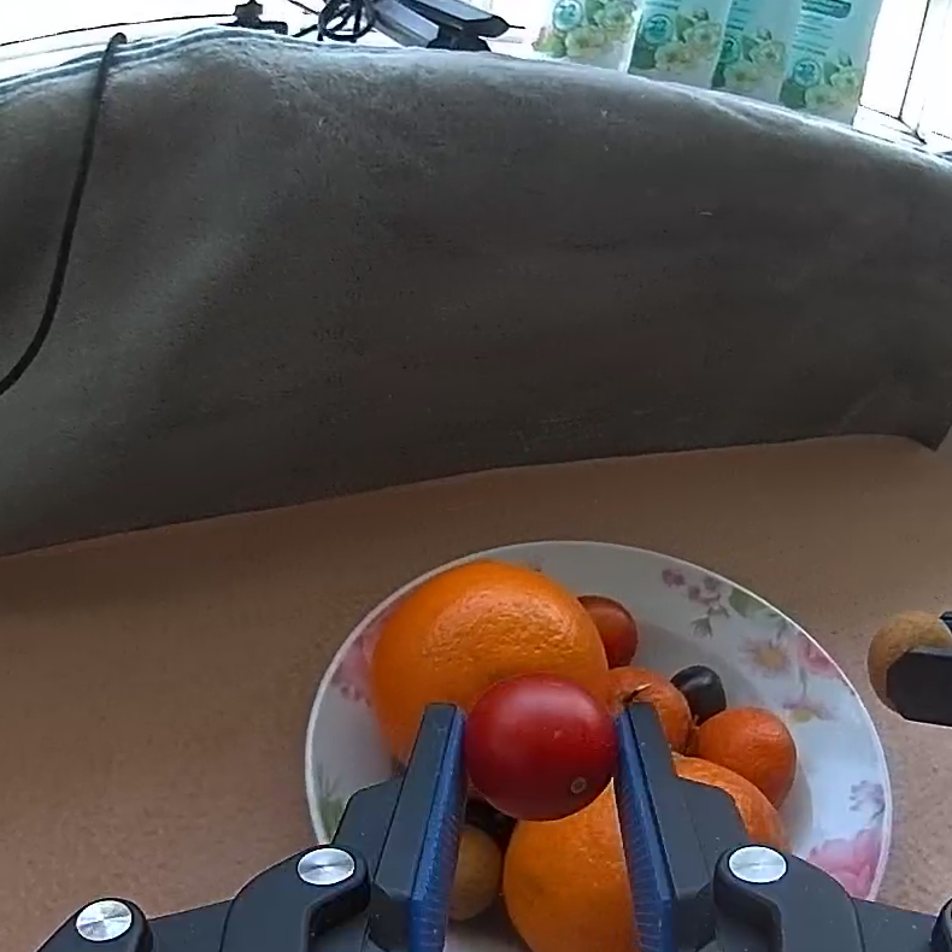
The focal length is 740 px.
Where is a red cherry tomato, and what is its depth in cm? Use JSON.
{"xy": [539, 742], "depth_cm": 10.5}
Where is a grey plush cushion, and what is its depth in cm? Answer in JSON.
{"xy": [351, 269], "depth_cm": 22.9}
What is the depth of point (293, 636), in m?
0.255
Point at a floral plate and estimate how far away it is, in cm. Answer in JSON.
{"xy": [692, 617], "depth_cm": 26.8}
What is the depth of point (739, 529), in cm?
33.9
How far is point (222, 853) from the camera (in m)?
0.190
